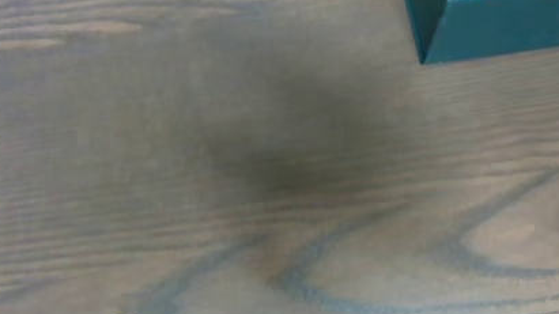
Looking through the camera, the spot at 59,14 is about 37.9 cm away.
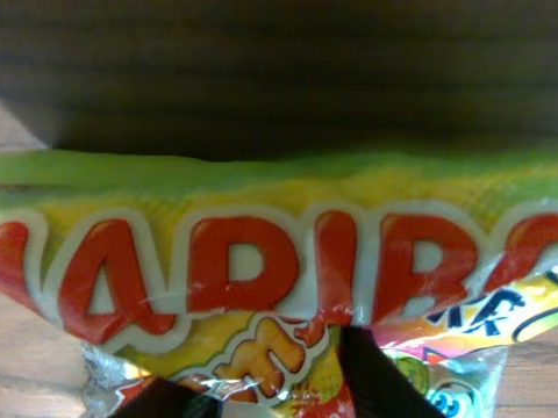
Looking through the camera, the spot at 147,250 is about 6.4 cm away.
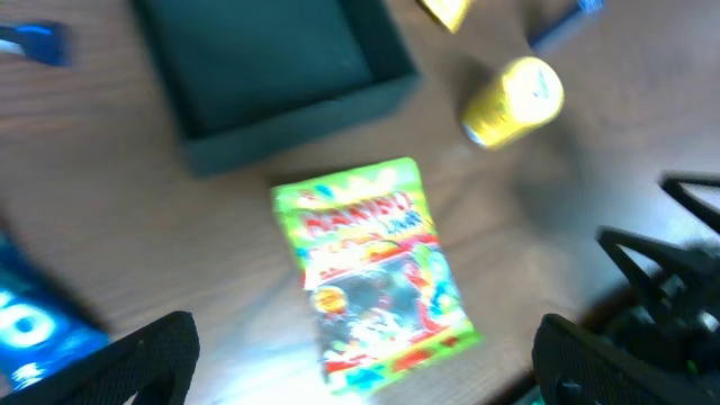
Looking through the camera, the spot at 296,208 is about 31.0 cm away.
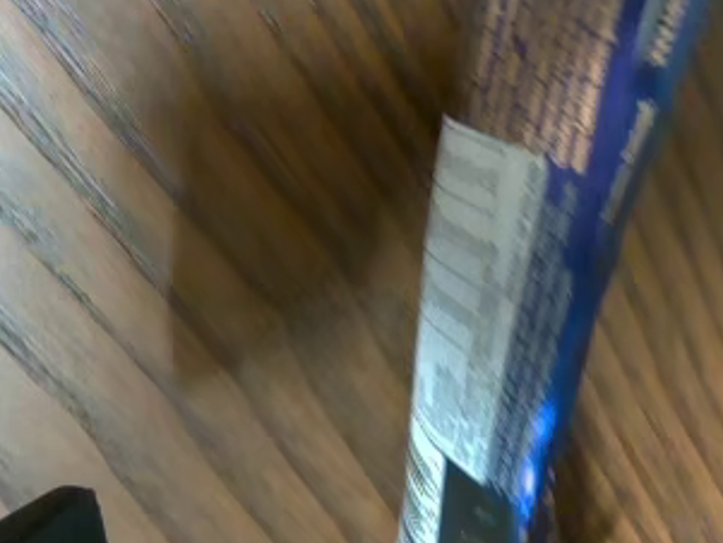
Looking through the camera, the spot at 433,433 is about 10.2 cm away.
